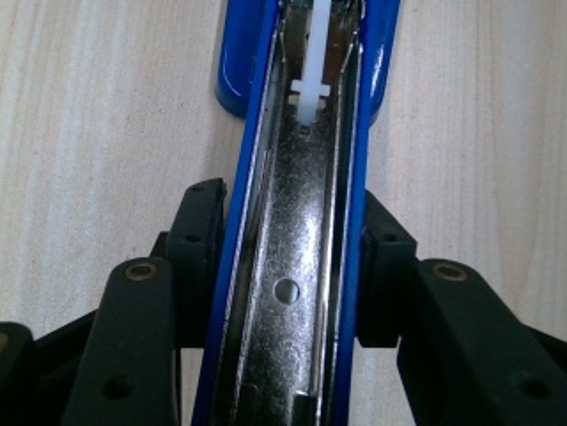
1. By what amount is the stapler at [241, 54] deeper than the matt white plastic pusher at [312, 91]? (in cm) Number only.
2.9
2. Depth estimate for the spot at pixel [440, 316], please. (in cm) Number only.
5.9
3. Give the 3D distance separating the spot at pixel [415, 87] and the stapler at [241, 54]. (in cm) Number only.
5.7
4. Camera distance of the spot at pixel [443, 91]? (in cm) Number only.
12.6
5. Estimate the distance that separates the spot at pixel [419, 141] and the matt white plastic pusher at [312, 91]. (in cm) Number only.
5.8
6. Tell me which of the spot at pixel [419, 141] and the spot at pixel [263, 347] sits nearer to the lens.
spot at pixel [263, 347]
